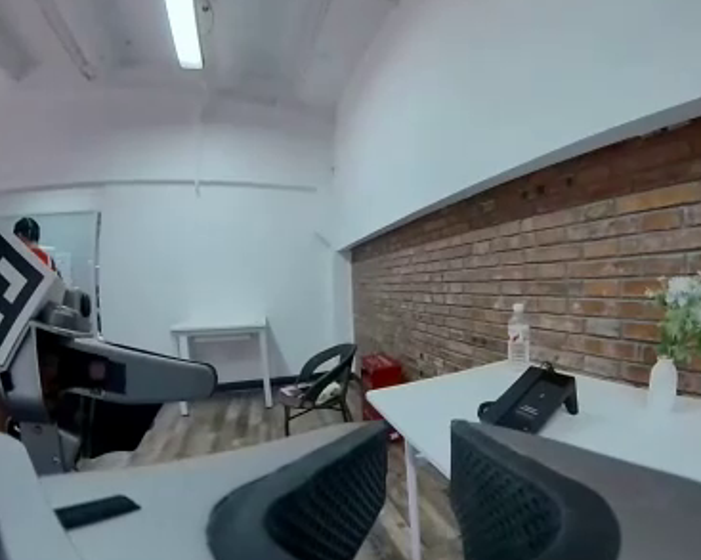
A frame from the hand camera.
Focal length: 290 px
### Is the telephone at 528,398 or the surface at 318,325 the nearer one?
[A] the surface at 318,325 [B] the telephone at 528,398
[B] the telephone at 528,398

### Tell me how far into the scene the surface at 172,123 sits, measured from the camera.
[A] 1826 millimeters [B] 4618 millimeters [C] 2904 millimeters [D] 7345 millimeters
[C] 2904 millimeters

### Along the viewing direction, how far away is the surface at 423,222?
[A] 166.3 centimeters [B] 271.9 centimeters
[A] 166.3 centimeters

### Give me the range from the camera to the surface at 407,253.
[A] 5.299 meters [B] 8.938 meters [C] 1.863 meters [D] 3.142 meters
[C] 1.863 meters

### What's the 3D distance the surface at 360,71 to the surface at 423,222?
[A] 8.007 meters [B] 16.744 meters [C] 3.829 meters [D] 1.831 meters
[D] 1.831 meters

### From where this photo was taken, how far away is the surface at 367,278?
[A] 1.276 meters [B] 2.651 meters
[B] 2.651 meters

